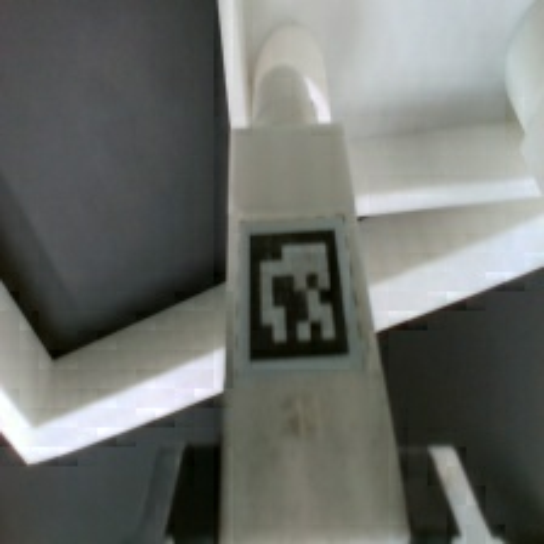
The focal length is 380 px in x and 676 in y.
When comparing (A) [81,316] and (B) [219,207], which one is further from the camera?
(A) [81,316]

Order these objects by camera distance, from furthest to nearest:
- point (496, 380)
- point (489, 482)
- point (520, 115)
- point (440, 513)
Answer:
point (489, 482)
point (496, 380)
point (520, 115)
point (440, 513)

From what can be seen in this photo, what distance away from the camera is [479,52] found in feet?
0.560

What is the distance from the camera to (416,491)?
0.074 meters

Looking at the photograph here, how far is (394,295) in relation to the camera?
7.52 inches

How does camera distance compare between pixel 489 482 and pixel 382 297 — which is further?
pixel 489 482

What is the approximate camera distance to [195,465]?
81mm

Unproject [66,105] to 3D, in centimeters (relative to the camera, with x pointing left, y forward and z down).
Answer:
(9.9, 18.3, -4.3)

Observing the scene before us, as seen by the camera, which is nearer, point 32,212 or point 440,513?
point 440,513

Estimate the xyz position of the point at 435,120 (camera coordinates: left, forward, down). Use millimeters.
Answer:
(-76, 183, -40)

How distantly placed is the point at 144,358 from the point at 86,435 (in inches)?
1.81

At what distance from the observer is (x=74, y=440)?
23.3cm

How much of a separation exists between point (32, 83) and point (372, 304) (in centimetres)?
17.3

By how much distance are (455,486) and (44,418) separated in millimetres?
236

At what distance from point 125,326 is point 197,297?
0.168 feet

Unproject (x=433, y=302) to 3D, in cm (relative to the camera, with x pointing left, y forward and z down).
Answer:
(-7.9, 19.2, 1.0)

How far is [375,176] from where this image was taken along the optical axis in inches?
6.94

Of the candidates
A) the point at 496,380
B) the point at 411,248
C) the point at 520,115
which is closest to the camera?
the point at 520,115

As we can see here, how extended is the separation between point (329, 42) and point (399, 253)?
2.77 inches

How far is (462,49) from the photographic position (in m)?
0.170

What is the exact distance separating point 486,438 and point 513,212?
0.152 metres

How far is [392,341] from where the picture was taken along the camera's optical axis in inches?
9.88

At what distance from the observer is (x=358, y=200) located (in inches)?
6.83
